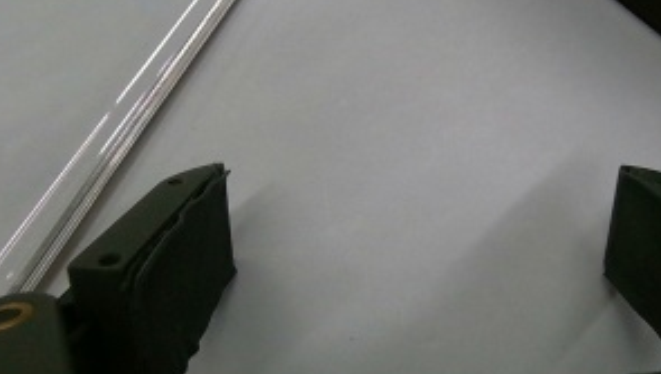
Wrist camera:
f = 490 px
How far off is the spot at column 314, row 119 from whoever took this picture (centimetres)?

Roughly 12.0 centimetres from the viewpoint.

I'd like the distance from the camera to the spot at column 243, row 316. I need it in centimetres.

10.7 centimetres from the camera.

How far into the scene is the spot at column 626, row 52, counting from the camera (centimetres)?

It's roughly 12.0 centimetres from the lens.

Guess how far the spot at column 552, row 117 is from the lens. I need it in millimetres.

Somewhere near 116 millimetres.

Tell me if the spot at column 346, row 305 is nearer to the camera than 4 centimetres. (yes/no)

No

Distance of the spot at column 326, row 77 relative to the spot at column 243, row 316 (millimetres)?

It comes to 61 millimetres.

